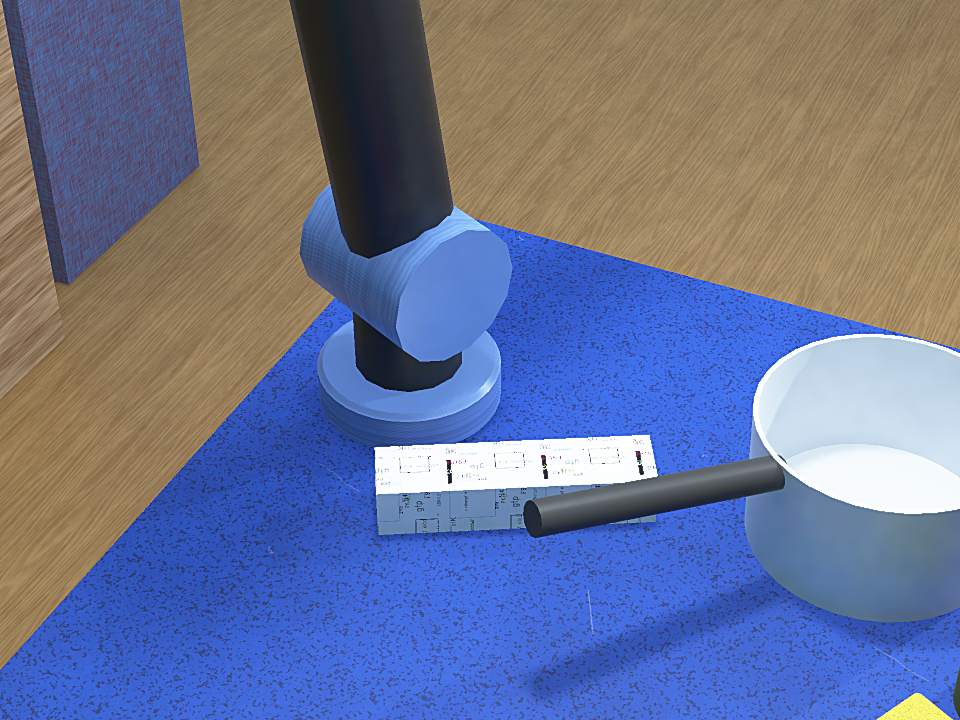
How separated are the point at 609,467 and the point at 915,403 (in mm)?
213

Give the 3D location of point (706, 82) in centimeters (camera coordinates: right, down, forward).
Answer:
(36.6, -44.8, 295.9)

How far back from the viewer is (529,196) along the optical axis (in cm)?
270.5

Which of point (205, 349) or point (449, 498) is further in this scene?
point (205, 349)

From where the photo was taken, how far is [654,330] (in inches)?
53.52

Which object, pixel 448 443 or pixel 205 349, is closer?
pixel 448 443

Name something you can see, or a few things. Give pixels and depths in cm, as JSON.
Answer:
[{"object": "box", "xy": [497, 479], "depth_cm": 117.8}]

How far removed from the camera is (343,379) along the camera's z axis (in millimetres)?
1262

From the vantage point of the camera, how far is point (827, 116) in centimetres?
287.5

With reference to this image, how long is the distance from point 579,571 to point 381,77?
1.102 feet

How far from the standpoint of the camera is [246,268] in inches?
101.09

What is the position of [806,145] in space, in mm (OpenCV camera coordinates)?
(501, -329, 2810)

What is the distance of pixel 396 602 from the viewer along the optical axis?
1146 mm

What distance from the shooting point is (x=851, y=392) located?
1.226 meters

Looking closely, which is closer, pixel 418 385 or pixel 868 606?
pixel 868 606

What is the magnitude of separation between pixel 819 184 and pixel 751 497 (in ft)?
5.366

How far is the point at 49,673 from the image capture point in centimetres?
110.2

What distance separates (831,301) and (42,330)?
1.057m
